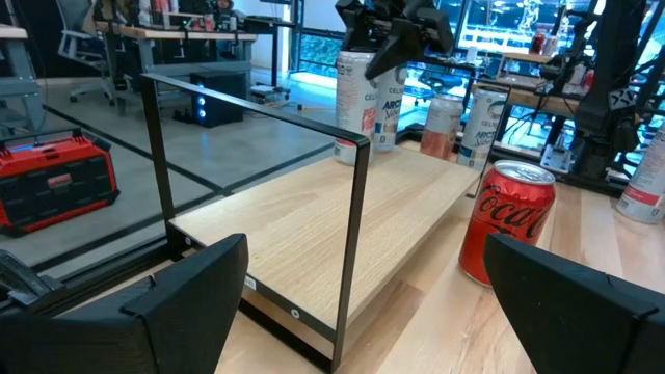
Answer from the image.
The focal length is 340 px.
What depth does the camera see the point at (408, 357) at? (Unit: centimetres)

About 27.5 cm.

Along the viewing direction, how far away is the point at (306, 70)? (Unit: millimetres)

About 4070 mm.

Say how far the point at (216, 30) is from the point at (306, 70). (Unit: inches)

About 57.0 in.

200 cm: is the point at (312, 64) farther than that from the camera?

Yes.

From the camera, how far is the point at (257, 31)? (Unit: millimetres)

About 3397 mm.

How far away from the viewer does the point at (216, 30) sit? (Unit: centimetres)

About 277.5 cm.

